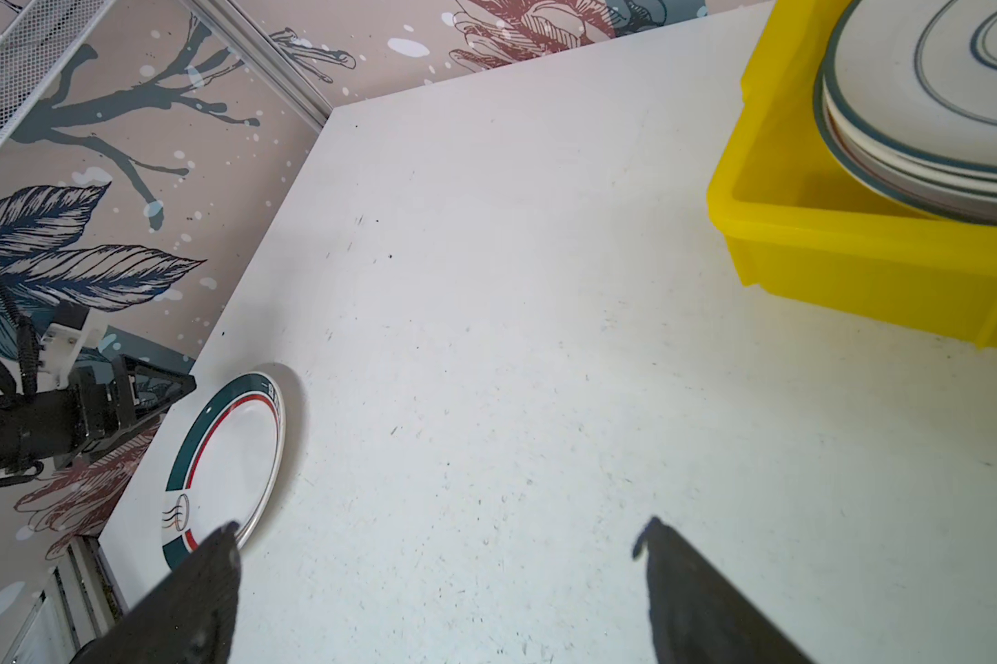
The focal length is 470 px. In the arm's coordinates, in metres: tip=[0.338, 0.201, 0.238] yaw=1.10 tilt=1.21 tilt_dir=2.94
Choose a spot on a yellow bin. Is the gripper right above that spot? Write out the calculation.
Yellow bin: pixel (962, 263)
Spot straight below the gripper: (685, 617)
Offset right in the image ~ 0.144 m
Offset up in the image ~ 0.090 m
Image right, in the arm's axes = (cos(yaw), sin(yaw)) = (cos(1.10), sin(1.10)) = (0.454, 0.891)
Image up, in the arm's axes = (-sin(yaw), cos(yaw)) = (-0.891, 0.454)
Move = offset right * image right + offset up * image up = 0.144 * (0.454, 0.891) + 0.090 * (-0.891, 0.454) = (-0.015, 0.169) m
New position = tip + move = (0.338, 0.201) + (-0.015, 0.169) = (0.323, 0.370) m
Length of the move = sqrt((-0.015)**2 + 0.169**2) = 0.170 m
Lined up (within 0.02 m)? 0.170 >= 0.02, so no
